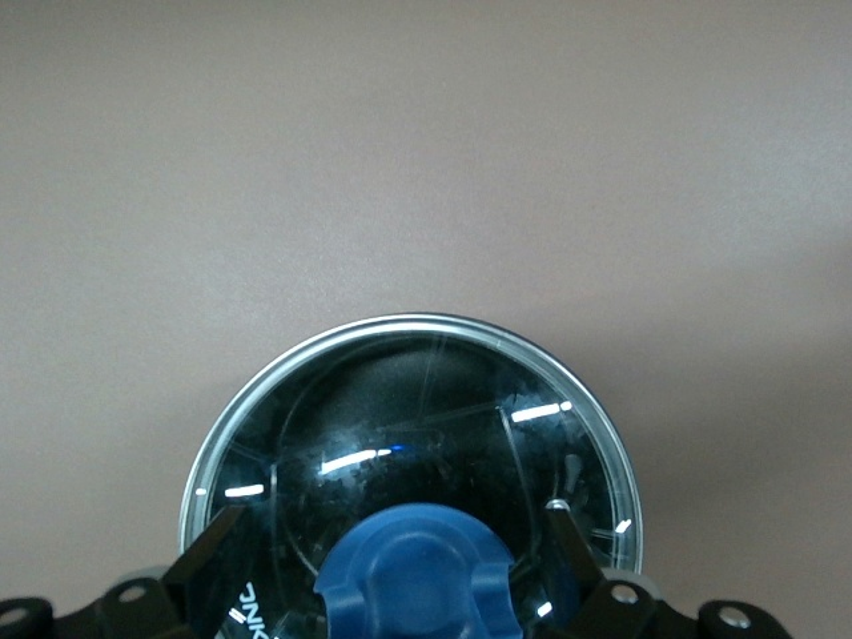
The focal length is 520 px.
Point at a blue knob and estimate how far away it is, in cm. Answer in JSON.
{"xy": [414, 586], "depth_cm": 13.7}
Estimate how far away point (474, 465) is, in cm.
21.3
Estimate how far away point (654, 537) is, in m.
0.280
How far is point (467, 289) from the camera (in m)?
0.278
